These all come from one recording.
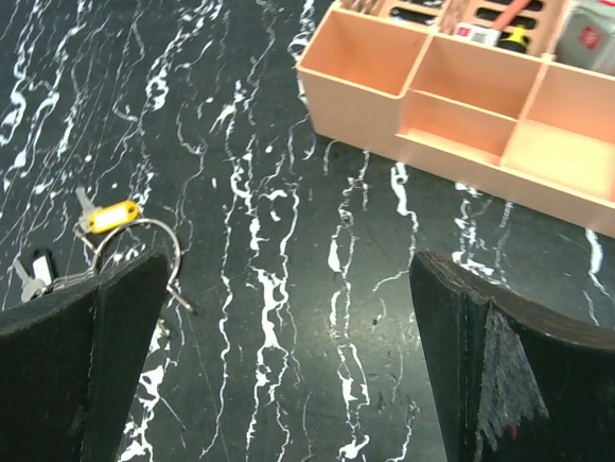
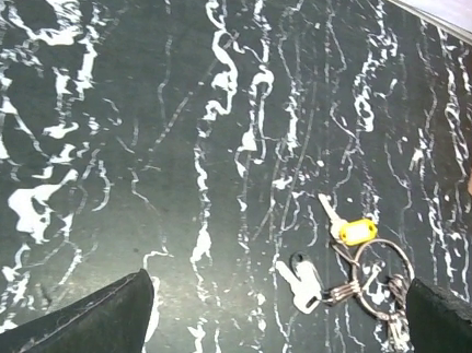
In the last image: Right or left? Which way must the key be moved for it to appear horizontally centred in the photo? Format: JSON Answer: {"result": "left"}
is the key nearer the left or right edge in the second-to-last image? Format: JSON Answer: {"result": "left"}
